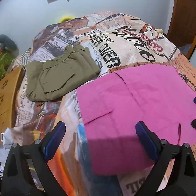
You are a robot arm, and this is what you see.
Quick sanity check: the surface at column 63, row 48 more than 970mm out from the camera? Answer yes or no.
No.
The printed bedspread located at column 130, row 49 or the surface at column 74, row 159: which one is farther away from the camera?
The printed bedspread located at column 130, row 49.
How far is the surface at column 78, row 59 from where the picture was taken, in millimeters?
278mm.
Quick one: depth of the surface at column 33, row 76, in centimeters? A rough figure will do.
28cm.
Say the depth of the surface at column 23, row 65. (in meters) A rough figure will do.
0.54m.
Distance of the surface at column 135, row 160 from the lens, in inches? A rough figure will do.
4in.
